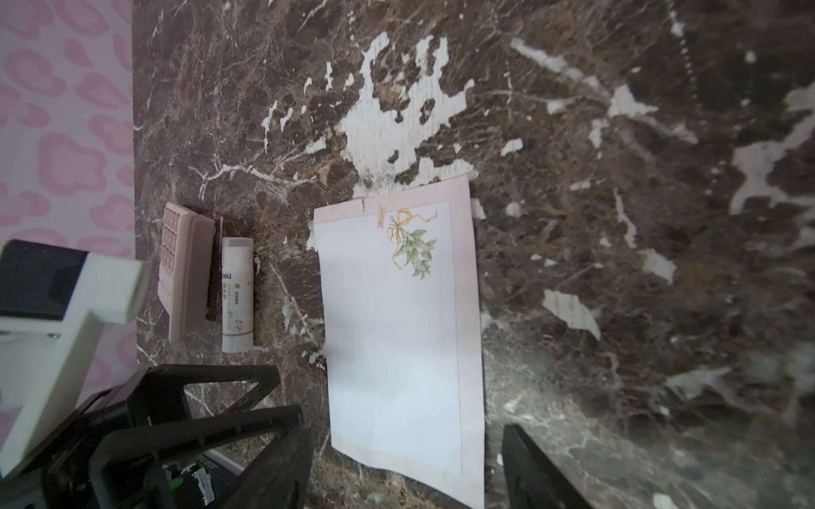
Question: Sweeping a sheet leftward across the whole view, which ends up covered last: the letter or the calculator?
Answer: the calculator

Question: To guard the letter against a sideways collision with the calculator, on which side of the letter should a bumper go, left or right?
Answer: left

